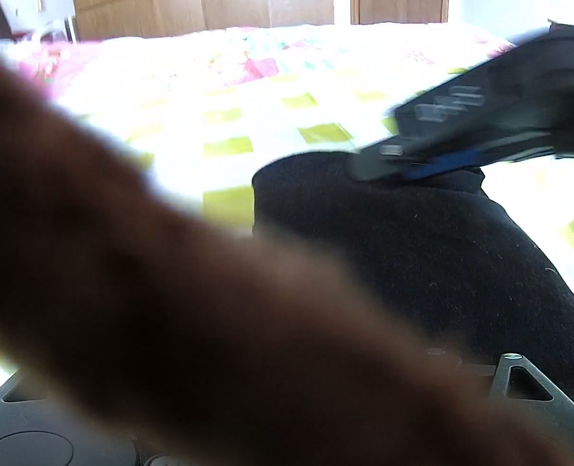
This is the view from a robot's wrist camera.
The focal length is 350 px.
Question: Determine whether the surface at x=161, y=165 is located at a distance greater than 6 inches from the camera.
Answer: yes

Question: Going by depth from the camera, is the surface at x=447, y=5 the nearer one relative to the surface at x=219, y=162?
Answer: no

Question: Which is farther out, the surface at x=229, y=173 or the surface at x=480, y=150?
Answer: surface at x=229, y=173

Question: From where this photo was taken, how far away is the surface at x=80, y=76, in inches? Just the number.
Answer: 29.6

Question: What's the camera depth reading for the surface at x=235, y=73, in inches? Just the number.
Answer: 24.2

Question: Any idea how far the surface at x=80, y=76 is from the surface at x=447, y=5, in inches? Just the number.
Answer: 110.1

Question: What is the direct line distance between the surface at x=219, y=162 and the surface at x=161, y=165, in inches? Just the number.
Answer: 2.5

